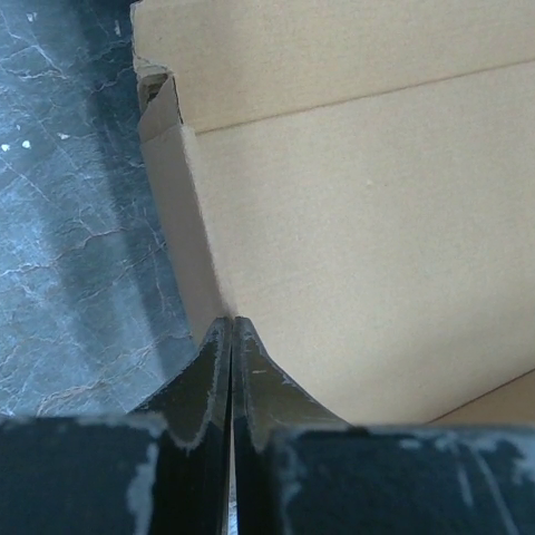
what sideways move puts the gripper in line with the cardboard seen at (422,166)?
It's 3.7 inches right.
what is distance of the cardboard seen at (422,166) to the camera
Estimated at 9.3 inches.
